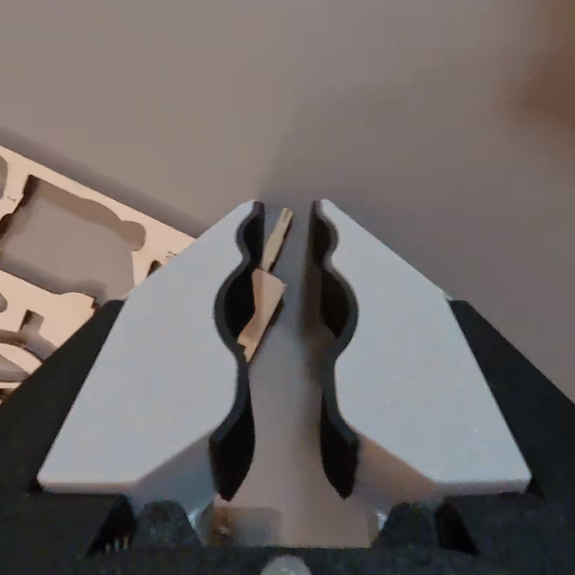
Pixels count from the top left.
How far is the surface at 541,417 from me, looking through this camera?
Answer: 2.9in
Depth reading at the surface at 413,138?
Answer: 5.8in
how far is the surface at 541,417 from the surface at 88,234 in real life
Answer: 5.4in
